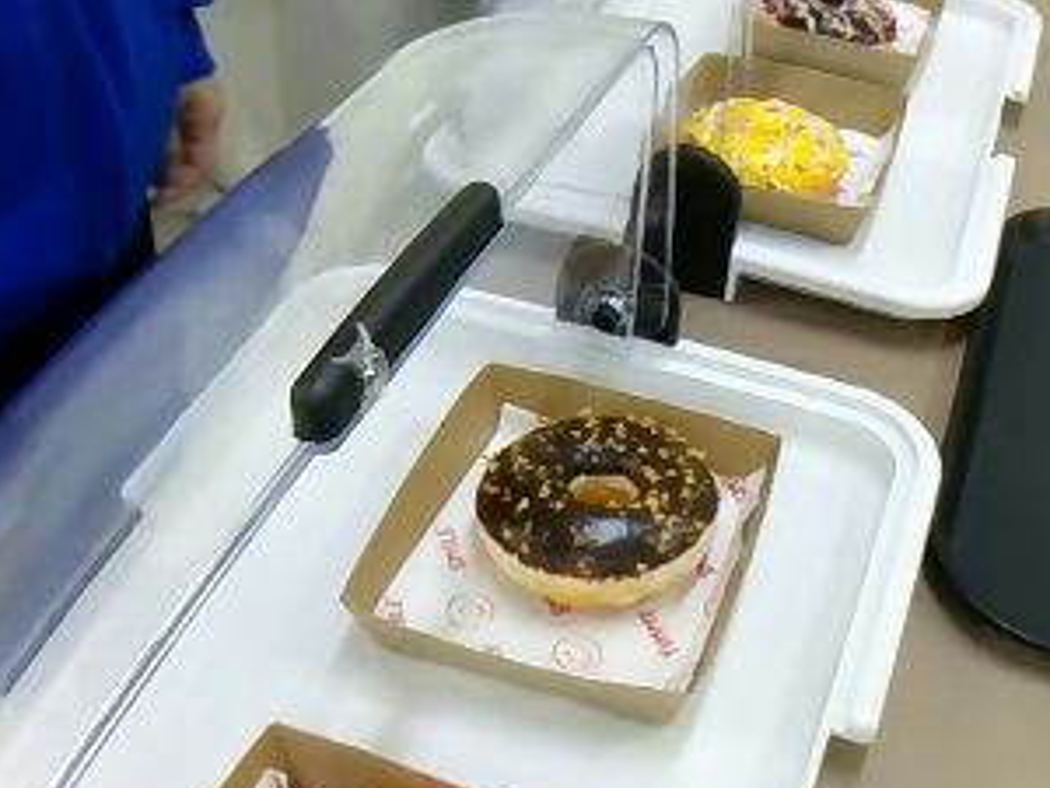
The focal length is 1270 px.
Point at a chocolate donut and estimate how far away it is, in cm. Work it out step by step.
Pixel: (596, 513)
Edges: (477, 509), (719, 509)
Size in the image = 719 - 477 = 242 px
True size ≈ 9.3 cm
Depth = focal length * true size / size in the image = 1270 * 9.3 / 242 = 48.8 cm
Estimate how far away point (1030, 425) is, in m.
0.58
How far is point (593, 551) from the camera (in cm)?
47.0
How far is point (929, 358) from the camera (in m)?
0.61
